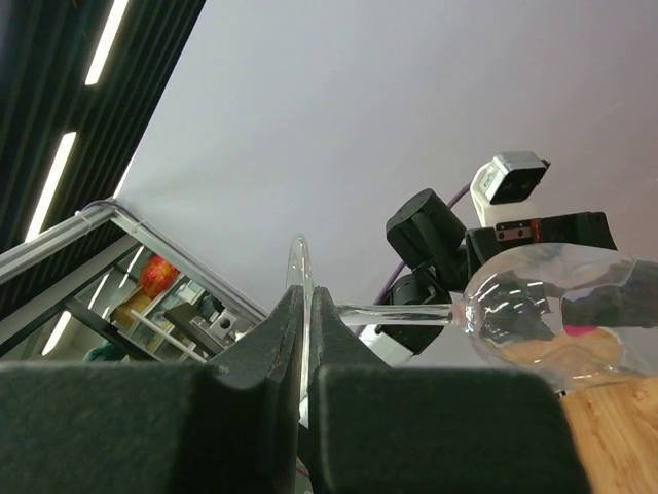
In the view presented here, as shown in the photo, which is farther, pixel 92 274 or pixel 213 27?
pixel 92 274

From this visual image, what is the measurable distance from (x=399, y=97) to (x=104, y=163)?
3.469 meters

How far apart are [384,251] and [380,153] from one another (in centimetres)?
19.1

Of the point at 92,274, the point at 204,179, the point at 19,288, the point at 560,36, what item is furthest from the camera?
the point at 92,274

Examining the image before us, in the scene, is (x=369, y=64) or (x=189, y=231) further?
(x=189, y=231)

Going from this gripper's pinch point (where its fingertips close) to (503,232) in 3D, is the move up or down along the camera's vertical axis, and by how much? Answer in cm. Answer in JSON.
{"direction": "up", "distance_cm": 3.0}

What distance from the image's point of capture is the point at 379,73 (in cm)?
63.4

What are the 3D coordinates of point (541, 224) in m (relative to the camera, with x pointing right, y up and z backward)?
(0.188, 0.017, -0.348)

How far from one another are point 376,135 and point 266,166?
0.700ft

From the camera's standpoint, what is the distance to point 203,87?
0.708 meters

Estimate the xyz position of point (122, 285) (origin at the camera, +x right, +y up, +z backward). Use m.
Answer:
(-2.348, -0.477, -4.599)

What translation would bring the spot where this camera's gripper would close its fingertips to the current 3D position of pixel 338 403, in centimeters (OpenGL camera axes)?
(0.7, 0.7, 11.7)

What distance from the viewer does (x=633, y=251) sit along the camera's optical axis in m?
0.670

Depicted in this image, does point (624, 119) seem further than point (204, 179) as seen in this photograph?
No

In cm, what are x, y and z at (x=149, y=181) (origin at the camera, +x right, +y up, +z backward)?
(-36.5, 13.0, -82.5)

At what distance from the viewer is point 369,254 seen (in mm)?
787

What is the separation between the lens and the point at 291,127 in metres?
0.707

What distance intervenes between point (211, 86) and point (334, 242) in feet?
1.190

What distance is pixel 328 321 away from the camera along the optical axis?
0.347 ft

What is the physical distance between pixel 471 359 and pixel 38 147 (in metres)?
2.885

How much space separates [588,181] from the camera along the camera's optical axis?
63.6cm

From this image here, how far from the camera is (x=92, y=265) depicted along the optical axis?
446.5 centimetres

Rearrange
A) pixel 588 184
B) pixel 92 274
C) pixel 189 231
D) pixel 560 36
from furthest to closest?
pixel 92 274, pixel 189 231, pixel 588 184, pixel 560 36

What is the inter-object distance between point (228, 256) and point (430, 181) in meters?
0.449

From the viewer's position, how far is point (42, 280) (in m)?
3.889

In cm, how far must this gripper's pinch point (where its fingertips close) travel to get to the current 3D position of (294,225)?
65.2

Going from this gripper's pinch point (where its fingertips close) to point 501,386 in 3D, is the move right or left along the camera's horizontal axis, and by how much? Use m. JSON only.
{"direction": "right", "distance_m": 0.021}
